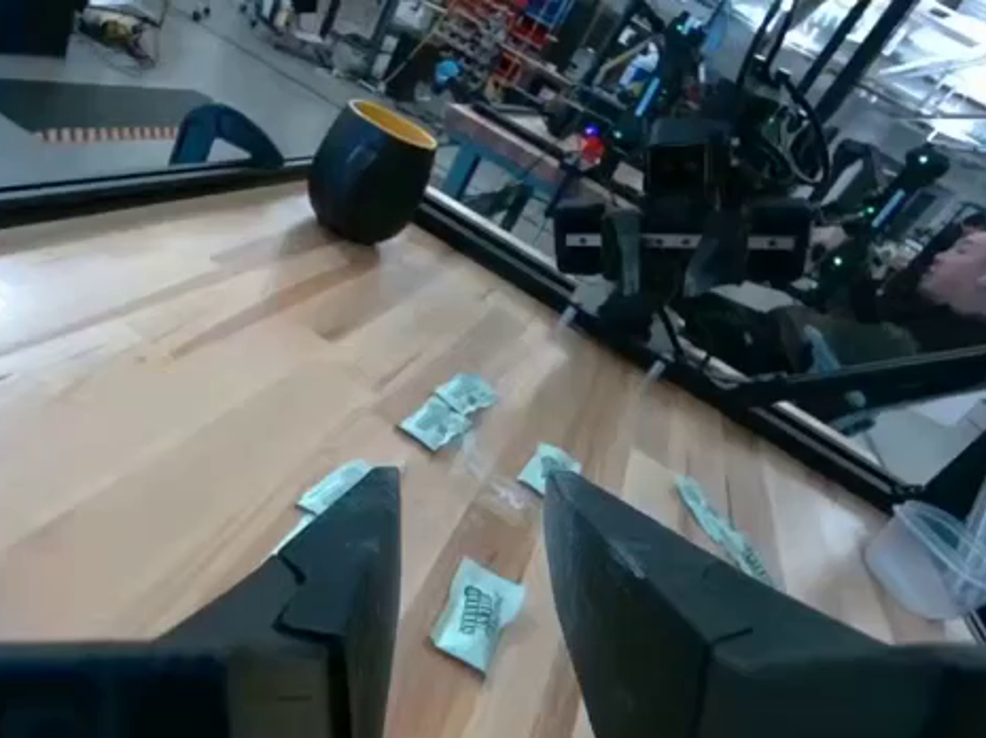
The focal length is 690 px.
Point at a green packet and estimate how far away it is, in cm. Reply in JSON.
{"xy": [486, 596], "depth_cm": 33.2}
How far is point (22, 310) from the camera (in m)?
0.351
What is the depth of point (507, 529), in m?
0.390
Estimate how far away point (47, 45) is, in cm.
290.5
